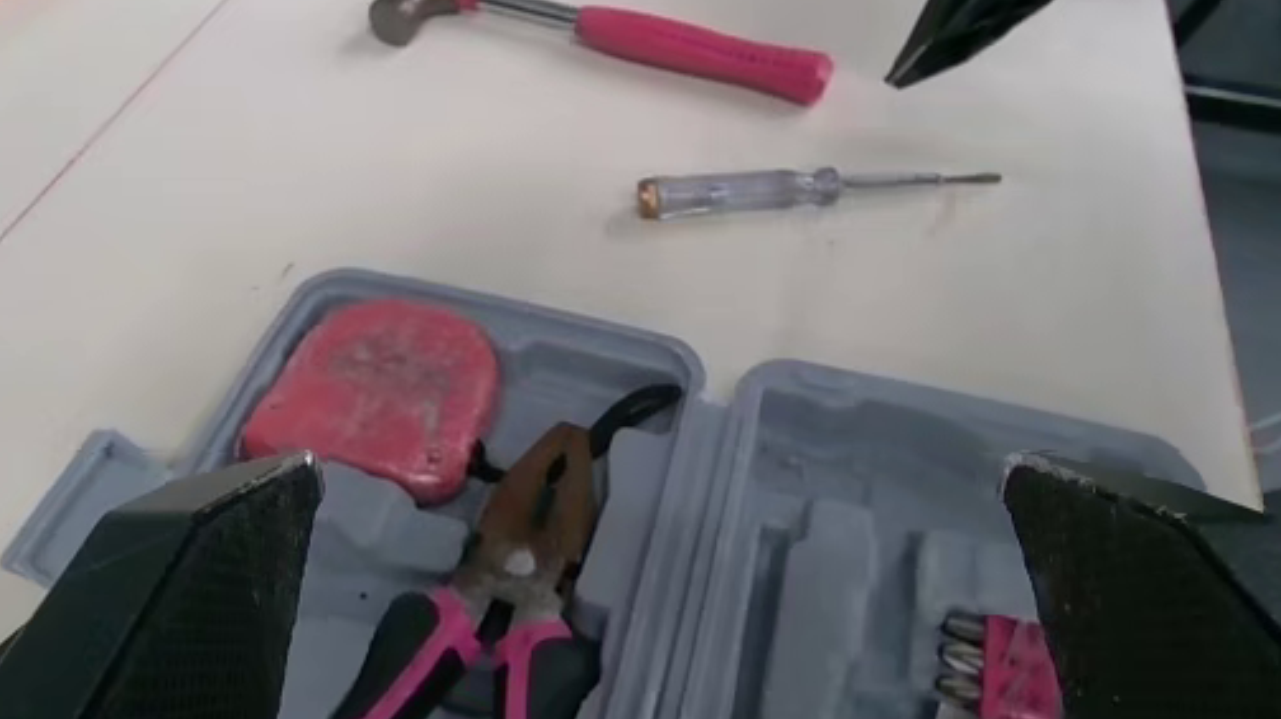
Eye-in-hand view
The estimated width of the pink tape measure is 6 cm.
Seen from the camera, the hammer lies at a depth of 40 cm.
Relative to the camera, the pliers sits at a depth of 23 cm.
